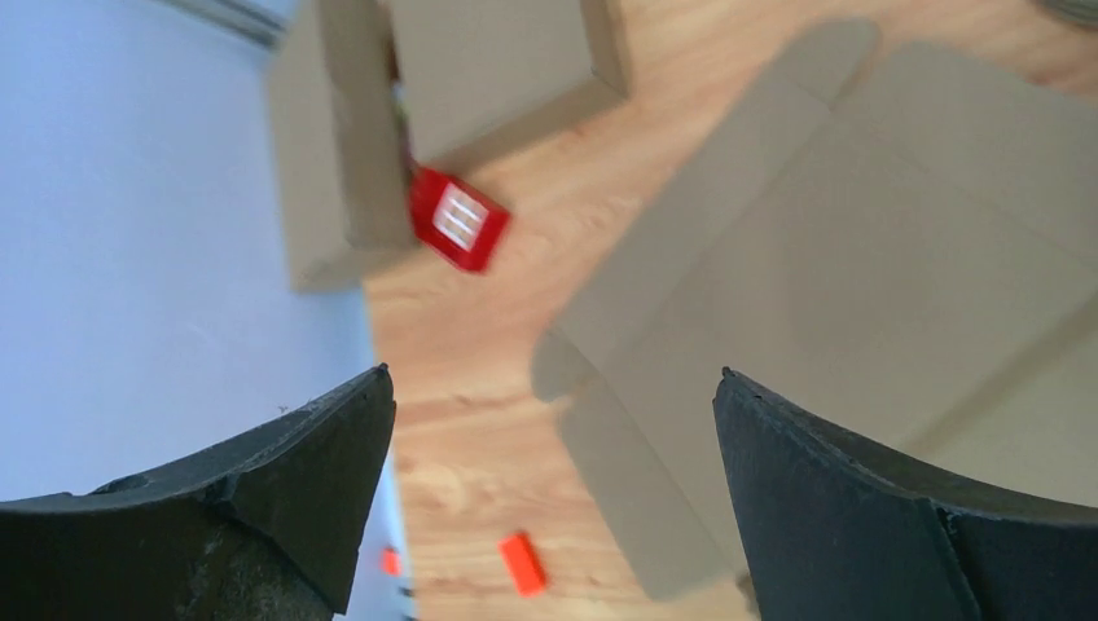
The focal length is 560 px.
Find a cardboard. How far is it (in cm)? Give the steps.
Pixel: (837, 264)
Opposite edges: (624, 551), (1022, 83)
Size in pixels = √((1022 - 624)² + (551 - 83)²) = 614 px
True size ≈ 40.6 cm
Distance from the camera = focal length × true size / size in pixels = 560 × 40.6 / 614 = 37.0 cm
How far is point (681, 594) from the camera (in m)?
0.408
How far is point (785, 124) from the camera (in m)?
0.390
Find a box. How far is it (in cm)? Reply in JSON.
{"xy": [348, 236], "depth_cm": 47.9}
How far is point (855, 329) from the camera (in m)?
0.363
